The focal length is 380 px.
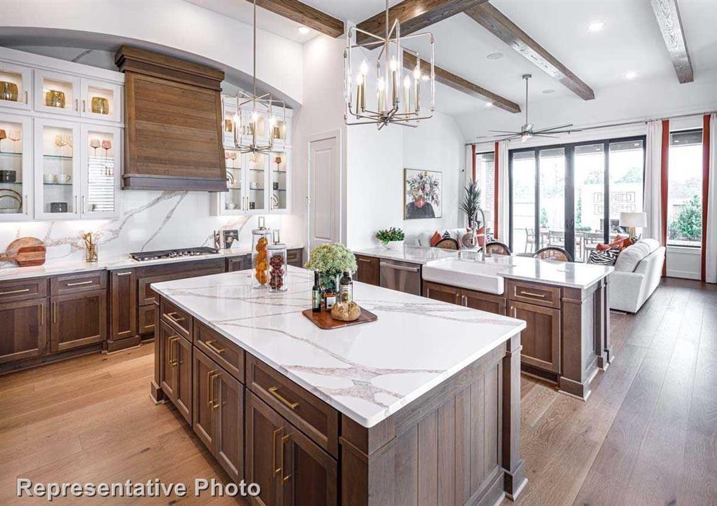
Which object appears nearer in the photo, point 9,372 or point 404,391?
point 404,391

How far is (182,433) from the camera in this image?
95.4 inches

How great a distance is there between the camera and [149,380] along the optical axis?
3.16m

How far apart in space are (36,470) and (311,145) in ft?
13.1

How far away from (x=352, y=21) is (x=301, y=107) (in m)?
1.22

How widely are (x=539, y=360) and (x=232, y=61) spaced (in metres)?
4.36

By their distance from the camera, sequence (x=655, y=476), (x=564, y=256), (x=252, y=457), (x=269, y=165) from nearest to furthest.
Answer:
(x=252, y=457)
(x=655, y=476)
(x=564, y=256)
(x=269, y=165)

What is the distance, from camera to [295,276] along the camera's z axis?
303cm

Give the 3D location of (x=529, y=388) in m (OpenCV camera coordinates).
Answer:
(1.35, 1.07, 3.02)

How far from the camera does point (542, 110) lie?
827 centimetres

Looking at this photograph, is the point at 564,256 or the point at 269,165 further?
the point at 269,165

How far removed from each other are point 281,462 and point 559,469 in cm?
158

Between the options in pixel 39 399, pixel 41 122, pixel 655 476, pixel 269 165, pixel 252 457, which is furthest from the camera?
pixel 269 165

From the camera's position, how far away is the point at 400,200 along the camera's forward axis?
203 inches

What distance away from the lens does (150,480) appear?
2.02 metres

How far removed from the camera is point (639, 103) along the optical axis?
280 inches

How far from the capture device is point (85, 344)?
11.8ft

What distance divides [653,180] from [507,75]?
11.5 feet

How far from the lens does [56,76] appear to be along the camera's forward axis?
3.48m

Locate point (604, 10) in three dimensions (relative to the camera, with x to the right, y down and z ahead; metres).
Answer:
(2.76, -2.73, 4.31)

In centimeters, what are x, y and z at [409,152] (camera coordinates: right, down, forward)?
(108, -214, 818)

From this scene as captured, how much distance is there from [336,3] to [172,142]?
223cm

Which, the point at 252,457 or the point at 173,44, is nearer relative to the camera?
the point at 252,457
